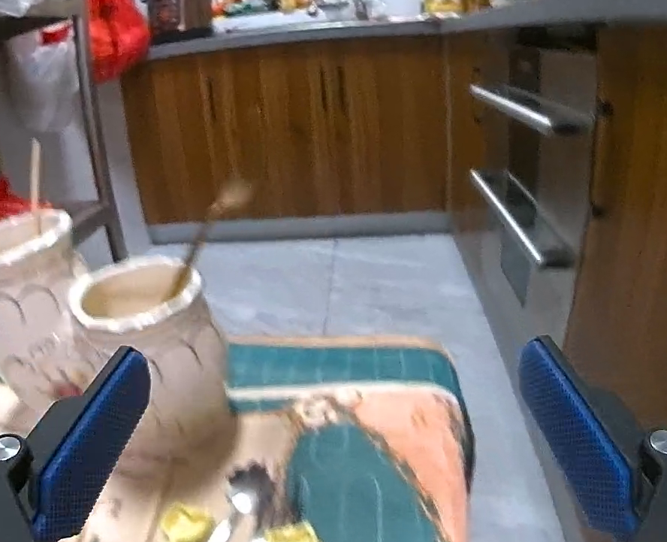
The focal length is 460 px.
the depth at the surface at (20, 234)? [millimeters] The estimated depth of the surface at (20, 234) from the camera is 269 mm.
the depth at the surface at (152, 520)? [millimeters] The estimated depth of the surface at (152, 520) from the camera is 214 mm.
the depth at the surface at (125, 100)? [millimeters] The estimated depth of the surface at (125, 100) from the camera is 1552 mm.
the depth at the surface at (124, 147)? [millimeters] The estimated depth of the surface at (124, 147) from the camera is 1601 mm.
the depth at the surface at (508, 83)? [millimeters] The estimated depth of the surface at (508, 83) from the camera is 842 mm.
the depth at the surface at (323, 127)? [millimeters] The estimated depth of the surface at (323, 127) from the camera is 1568 mm.
